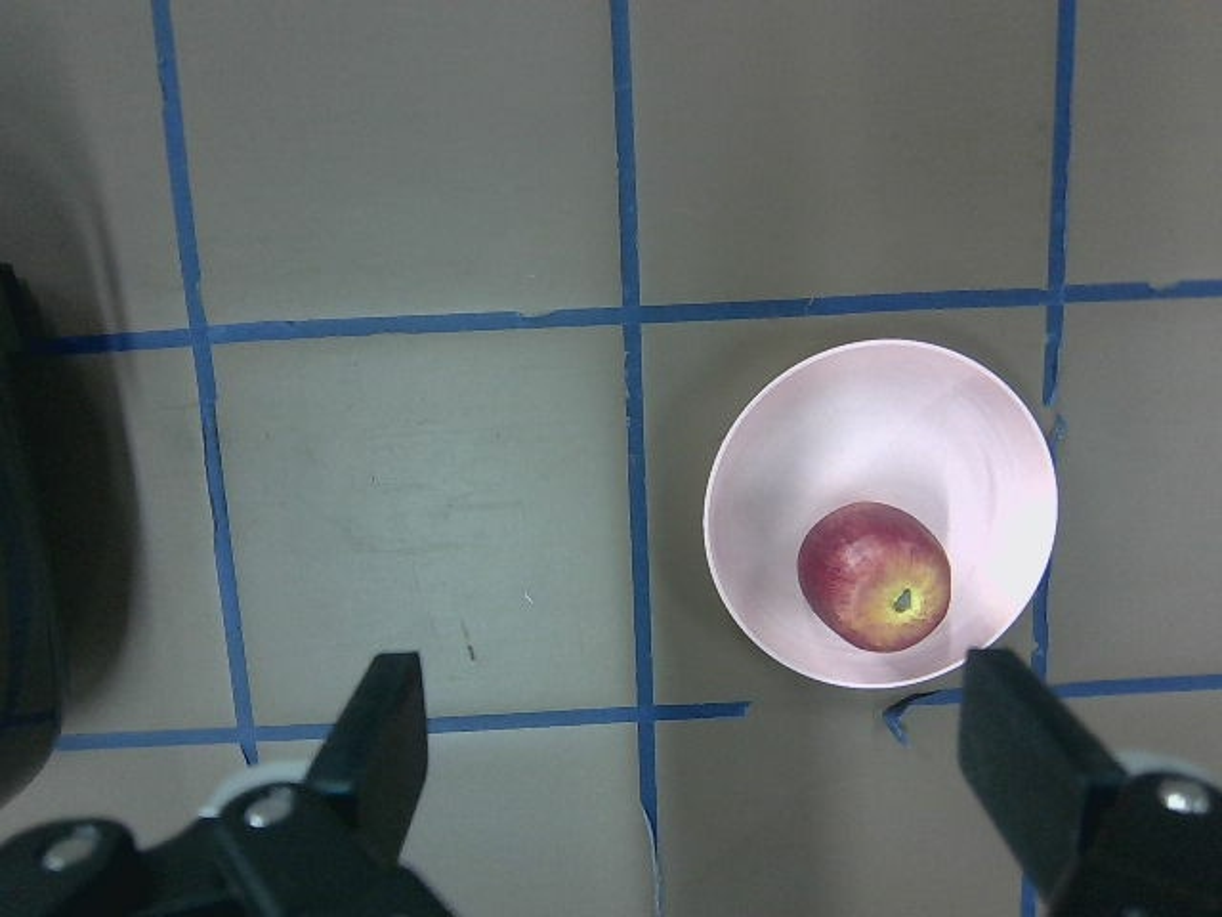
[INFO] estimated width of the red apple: 3.1 inches
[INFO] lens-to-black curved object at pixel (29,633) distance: 17.8 inches
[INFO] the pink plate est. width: 7.7 inches
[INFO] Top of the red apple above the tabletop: 2.9 inches
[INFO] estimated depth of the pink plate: 20.0 inches
